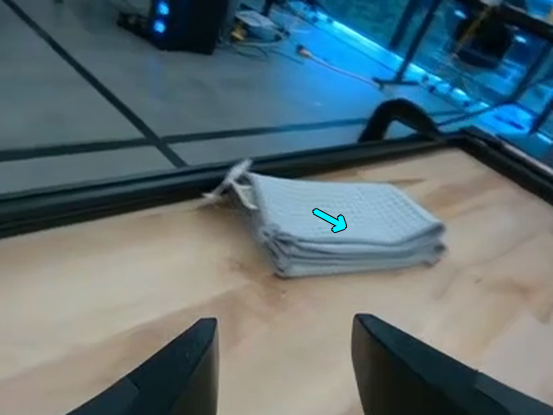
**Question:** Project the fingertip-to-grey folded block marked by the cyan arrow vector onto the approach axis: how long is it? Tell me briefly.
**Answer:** Around 281 mm to go.

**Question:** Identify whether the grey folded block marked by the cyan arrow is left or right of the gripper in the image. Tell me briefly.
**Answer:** Confirmed: right.

